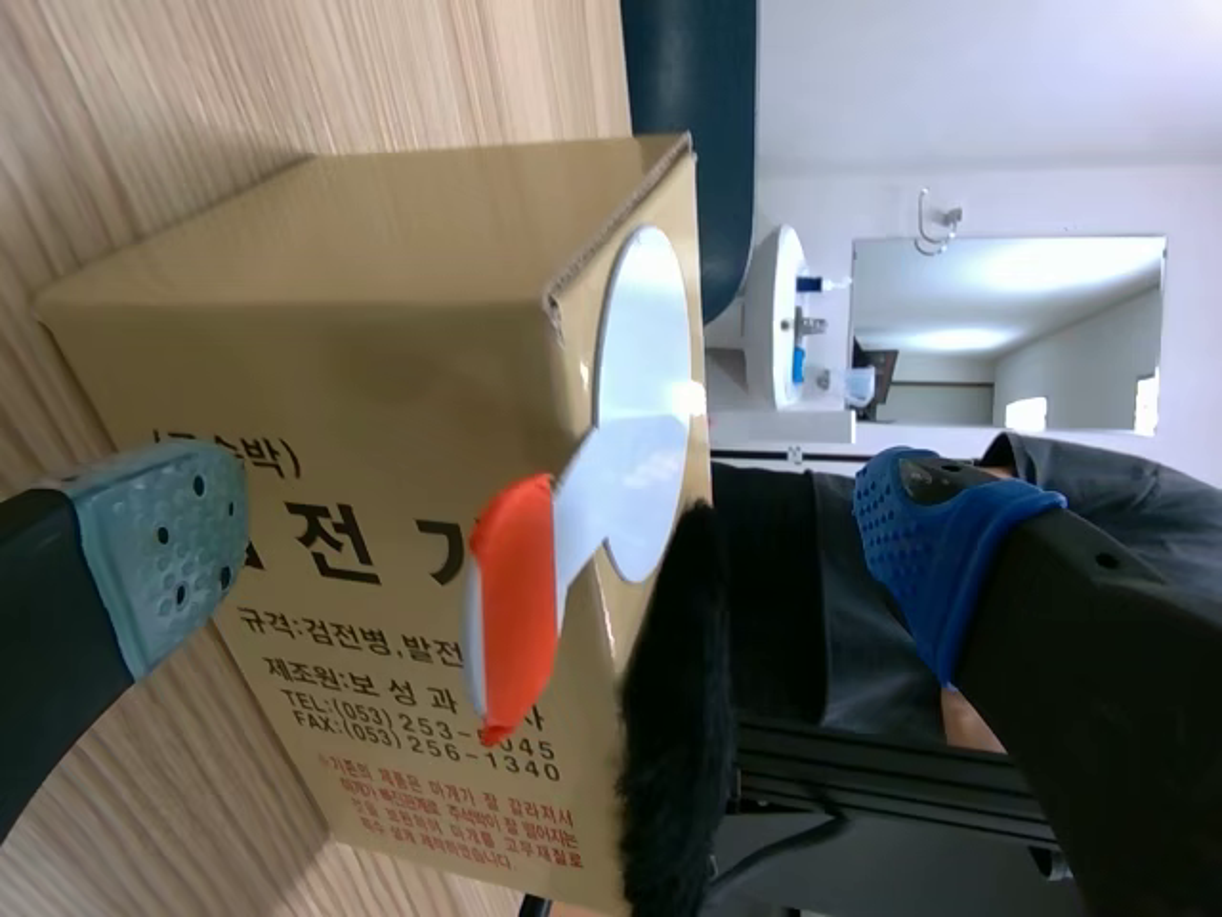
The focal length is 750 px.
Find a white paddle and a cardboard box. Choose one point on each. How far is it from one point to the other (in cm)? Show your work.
White paddle: at (640, 430), depth ≈ 13.7 cm
Cardboard box: at (346, 383), depth ≈ 11.9 cm
Gap in the image plane ≈ 4.8 cm
Depth gap = 13.7 - 11.9 = 1.8 cm
Straight-line distance = √(gap in the image plane² + depth gap²) = √(4.8² + 1.8²) = 5.1 cm
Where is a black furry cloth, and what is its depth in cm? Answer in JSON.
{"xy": [673, 767], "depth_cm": 15.7}
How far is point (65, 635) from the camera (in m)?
0.08
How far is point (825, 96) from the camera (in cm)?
206.0
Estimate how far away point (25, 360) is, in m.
0.14
